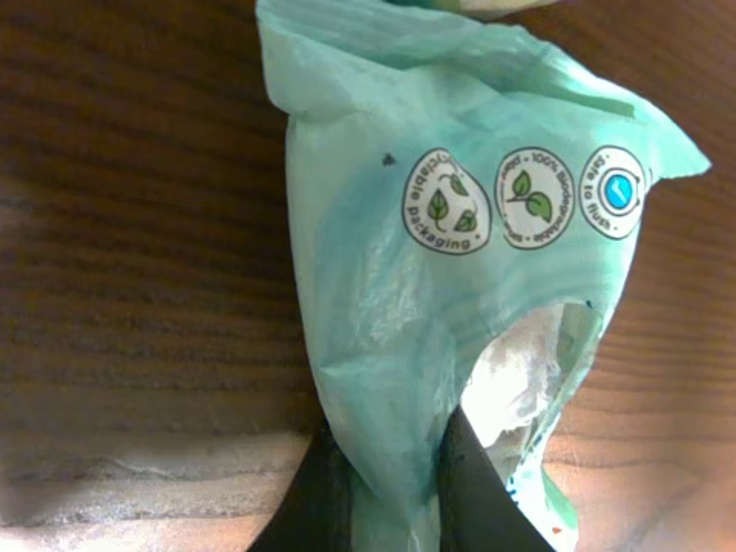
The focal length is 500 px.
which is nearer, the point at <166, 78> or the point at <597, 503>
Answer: the point at <166, 78>
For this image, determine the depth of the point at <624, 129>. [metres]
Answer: 0.084 m
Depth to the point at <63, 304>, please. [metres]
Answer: 0.076 m
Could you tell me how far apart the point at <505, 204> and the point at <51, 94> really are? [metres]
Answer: 0.067 m
